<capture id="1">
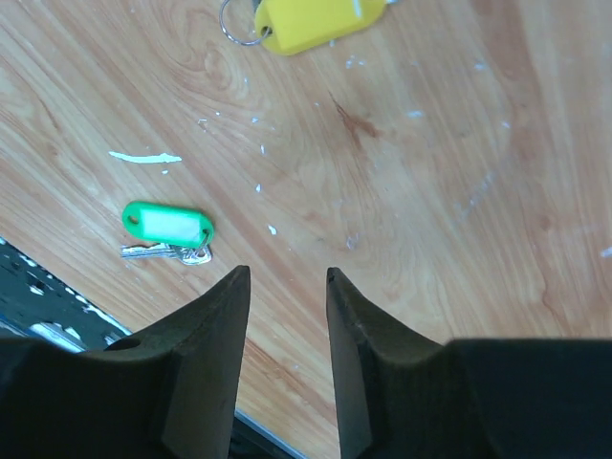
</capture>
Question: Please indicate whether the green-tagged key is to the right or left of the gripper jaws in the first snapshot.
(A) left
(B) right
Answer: A

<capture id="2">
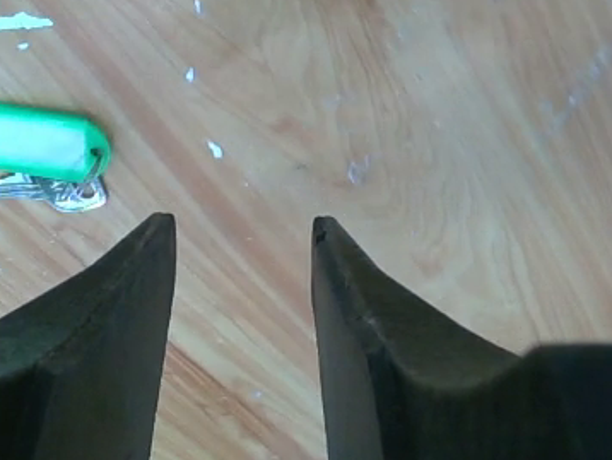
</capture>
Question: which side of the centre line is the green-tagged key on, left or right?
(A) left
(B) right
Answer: A

